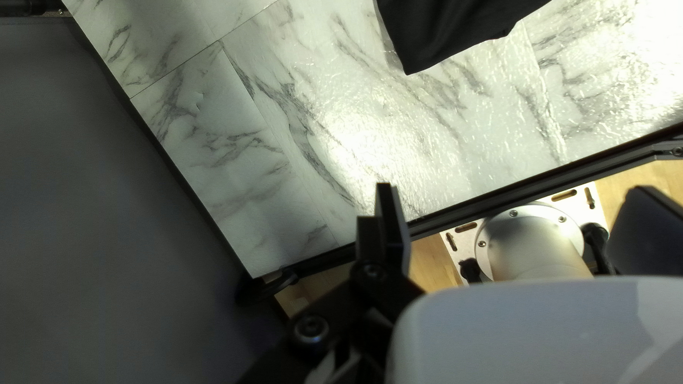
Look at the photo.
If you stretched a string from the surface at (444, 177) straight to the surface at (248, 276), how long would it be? Approximately 340 millimeters.
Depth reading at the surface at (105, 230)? Close to 443 millimeters.
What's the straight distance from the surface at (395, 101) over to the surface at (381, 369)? It's about 384 millimeters.
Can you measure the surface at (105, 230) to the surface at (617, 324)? They're about 495 millimeters apart.
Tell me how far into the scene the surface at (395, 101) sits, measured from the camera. I'd say 447 millimeters.
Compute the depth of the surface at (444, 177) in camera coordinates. The depth is 474 millimeters.
